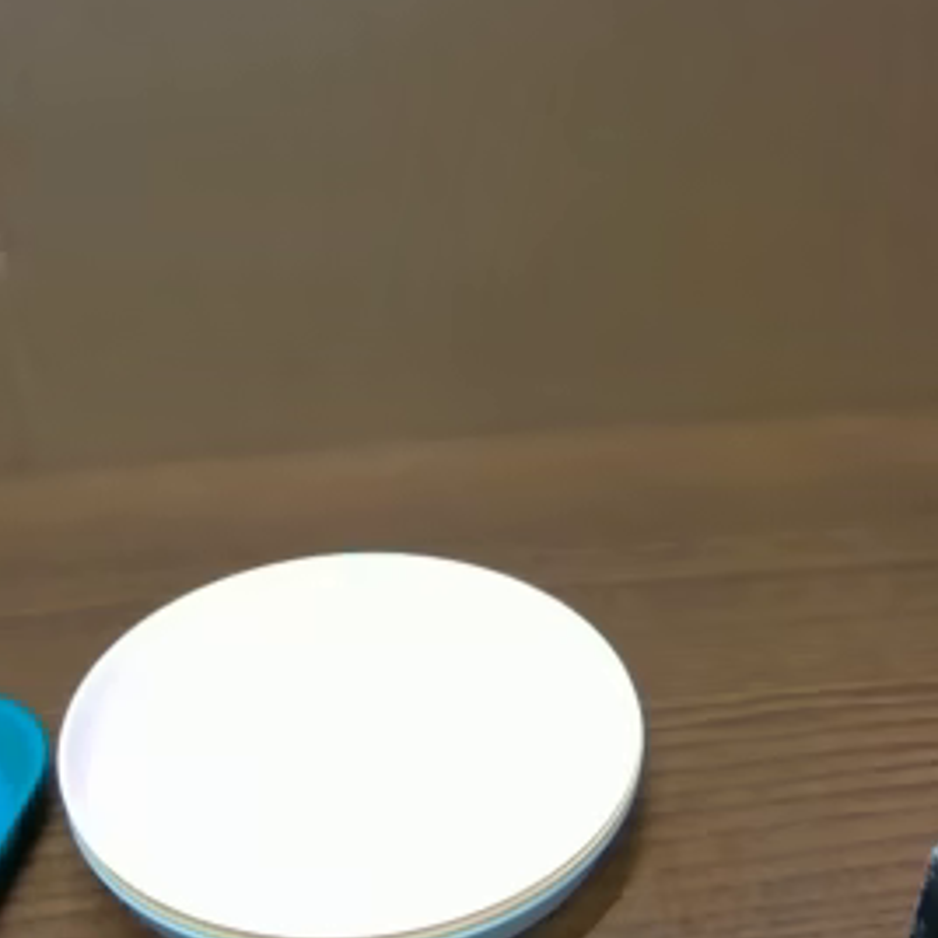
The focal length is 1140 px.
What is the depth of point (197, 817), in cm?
35.7
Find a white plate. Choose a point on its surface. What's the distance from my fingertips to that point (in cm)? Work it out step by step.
Where the fingertips would meet: pixel (358, 902), depth ≈ 9.5 cm
White plate: pixel (351, 733), depth ≈ 38.9 cm
Forward = object depth - fingertip depth = 38.9 - 9.5 = 29.4 cm
Right of the fingertips ≈ -0.3 cm
Down from the fingertips ≈ 5.0 cm
Straight-line distance = √(forward² + right² + down²) = √(29.4² + (-0.3)² + 5.0²) = 29.8 cm
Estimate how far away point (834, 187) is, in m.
0.58
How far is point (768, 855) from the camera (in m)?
0.34
